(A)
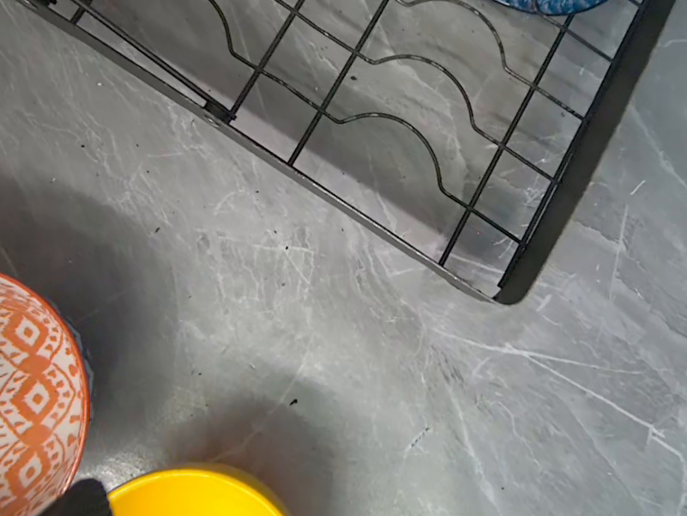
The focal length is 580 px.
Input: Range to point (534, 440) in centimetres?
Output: 31.4
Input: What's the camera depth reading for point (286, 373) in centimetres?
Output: 31.7
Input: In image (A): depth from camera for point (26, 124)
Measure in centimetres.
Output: 32.1
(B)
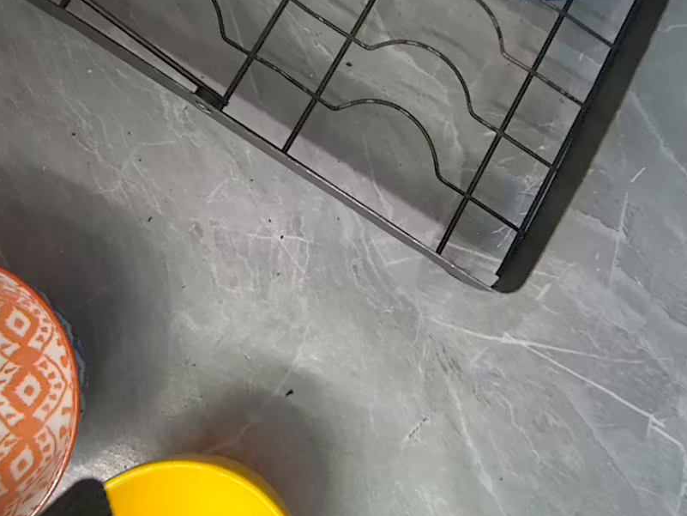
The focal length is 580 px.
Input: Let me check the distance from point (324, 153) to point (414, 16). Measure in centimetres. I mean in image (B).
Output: 8.7
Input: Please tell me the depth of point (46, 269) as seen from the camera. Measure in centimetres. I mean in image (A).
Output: 32.1
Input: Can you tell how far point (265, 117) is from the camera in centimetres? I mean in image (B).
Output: 30.9
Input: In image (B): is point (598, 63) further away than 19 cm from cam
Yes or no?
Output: yes
